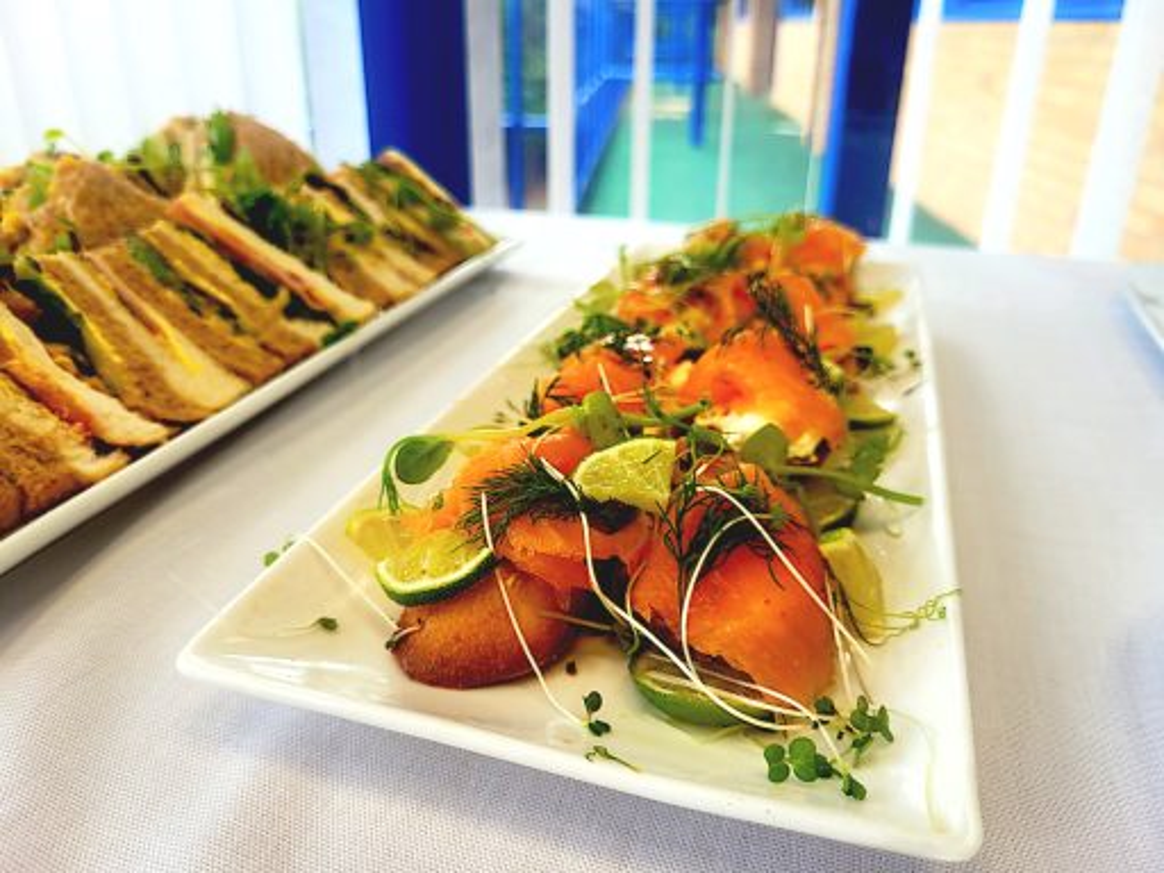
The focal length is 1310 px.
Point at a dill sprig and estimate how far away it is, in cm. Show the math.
Location: (714, 524)
Edge pixels: (664, 542), (778, 505)
Span in pixels = √((778 − 664)² + (542 − 505)²) = 120 px
Real span ≈ 3.4 cm
Depth = focal length × real span ÷ span in pixels = 1310 × 3.4 ÷ 120 = 37.1 cm
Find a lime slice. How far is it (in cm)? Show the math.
Location: (685, 694)
Edge pixels: (630, 671), (769, 717)
Span in pixels = √((769 − 630)² + (717 − 671)²) = 146 px
Real span ≈ 4.0 cm
Depth = focal length × real span ÷ span in pixels = 1310 × 4.0 ÷ 146 = 35.9 cm
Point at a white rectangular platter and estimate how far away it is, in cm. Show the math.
Location: (642, 735)
Edge pixels: (198, 639), (962, 674)
Span in pixels = √((962 − 198)² + (674 − 639)²) = 765 px
Real span ≈ 21.0 cm
Depth = focal length × real span ÷ span in pixels = 1310 × 21.0 ÷ 765 = 36.0 cm
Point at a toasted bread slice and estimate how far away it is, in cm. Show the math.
Location: (139, 346)
Edge pixels: (37, 260), (217, 410)
Span in pixels = √((217 − 37)² + (410 − 260)²) = 234 px
Real span ≈ 10.2 cm
Depth = focal length × real span ÷ span in pixels = 1310 × 10.2 ÷ 234 = 57.1 cm
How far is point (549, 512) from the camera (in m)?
0.377
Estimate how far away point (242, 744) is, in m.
0.376
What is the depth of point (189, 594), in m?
0.450
